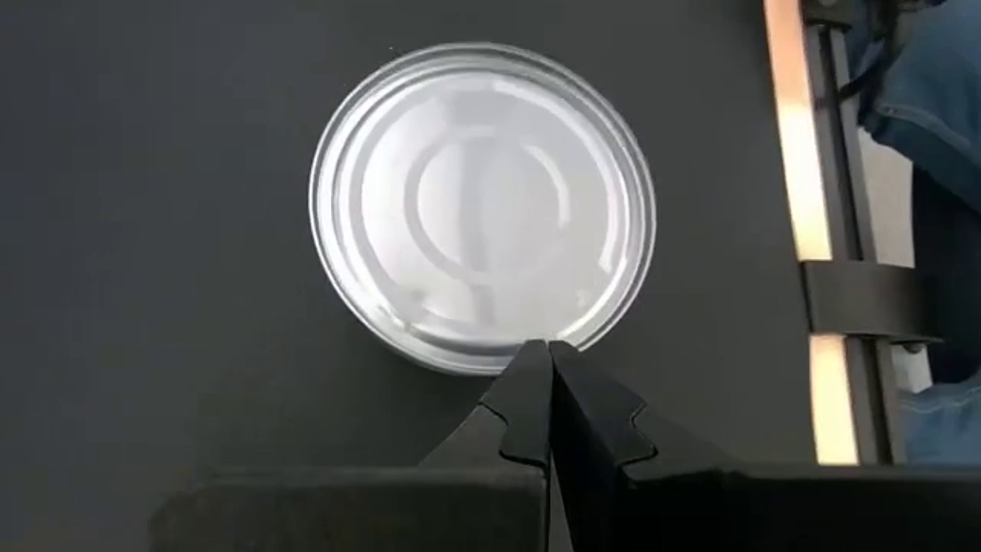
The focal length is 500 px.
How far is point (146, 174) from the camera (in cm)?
14.3
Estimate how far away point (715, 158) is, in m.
0.18
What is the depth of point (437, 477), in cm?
3.5
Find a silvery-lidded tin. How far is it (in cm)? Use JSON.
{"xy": [482, 190], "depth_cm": 12.1}
